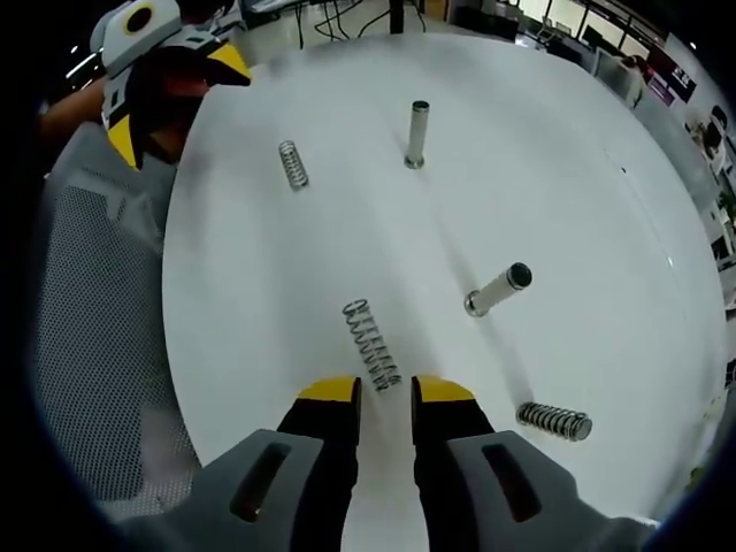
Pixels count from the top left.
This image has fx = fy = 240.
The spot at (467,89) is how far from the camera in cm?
about 23.7 centimetres
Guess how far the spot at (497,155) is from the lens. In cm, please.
about 18.9 centimetres
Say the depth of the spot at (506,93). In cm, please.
about 24.0 centimetres
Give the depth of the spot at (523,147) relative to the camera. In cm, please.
about 19.5 centimetres
